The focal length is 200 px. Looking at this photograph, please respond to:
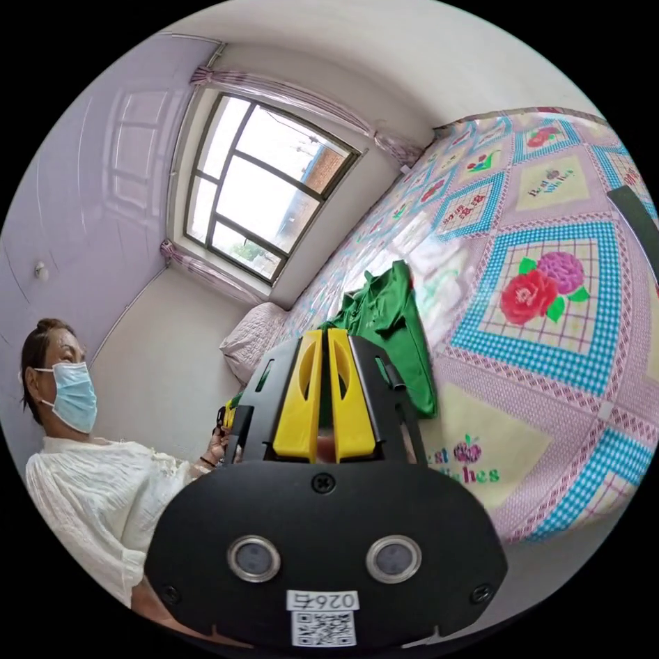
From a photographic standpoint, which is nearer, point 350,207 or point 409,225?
point 409,225

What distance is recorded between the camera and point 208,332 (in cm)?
245.9

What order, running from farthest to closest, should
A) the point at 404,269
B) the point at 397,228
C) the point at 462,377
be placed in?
1. the point at 397,228
2. the point at 404,269
3. the point at 462,377

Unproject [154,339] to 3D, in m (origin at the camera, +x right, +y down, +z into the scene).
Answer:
(-2.343, 0.115, 1.988)

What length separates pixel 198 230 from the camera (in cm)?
234.8

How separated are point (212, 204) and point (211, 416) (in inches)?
108.74

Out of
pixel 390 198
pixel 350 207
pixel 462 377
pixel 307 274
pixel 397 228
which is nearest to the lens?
pixel 462 377

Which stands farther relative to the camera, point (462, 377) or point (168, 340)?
point (168, 340)

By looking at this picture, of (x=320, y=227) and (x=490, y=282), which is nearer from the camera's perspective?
(x=490, y=282)

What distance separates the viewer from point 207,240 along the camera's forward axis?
2380mm

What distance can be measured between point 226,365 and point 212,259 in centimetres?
156.3

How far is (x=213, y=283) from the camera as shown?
2.554m

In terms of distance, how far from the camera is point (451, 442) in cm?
21.3

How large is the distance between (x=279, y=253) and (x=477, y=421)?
104.17 inches

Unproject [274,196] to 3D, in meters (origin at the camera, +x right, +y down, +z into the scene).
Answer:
(-0.632, -1.537, 1.906)

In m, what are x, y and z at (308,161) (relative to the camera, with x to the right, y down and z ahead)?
(-0.208, -1.740, 1.598)

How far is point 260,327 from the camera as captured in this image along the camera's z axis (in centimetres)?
246.4

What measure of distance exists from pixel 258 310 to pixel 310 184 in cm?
171.8

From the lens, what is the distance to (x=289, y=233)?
223.7cm

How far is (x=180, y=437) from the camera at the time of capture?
1717 millimetres

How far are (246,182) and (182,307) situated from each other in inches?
75.01

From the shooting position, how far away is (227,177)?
5.719 feet

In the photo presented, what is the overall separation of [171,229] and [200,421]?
267.9 cm
